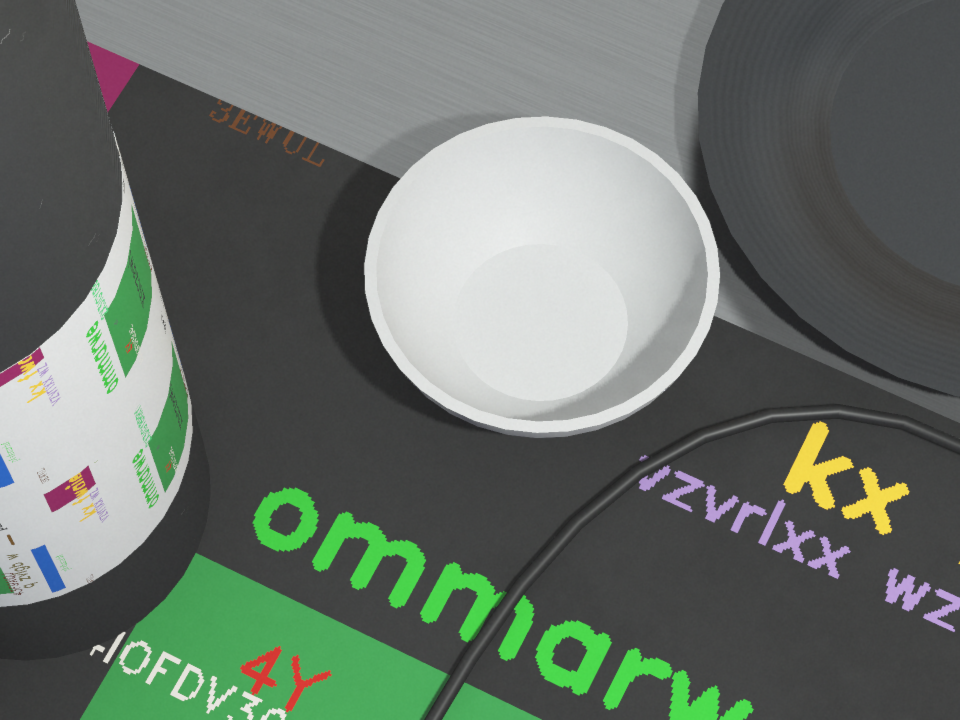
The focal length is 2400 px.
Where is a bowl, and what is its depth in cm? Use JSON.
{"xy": [542, 276], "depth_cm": 63.5}
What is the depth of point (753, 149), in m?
0.641
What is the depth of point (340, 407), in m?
0.624
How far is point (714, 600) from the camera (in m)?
0.600
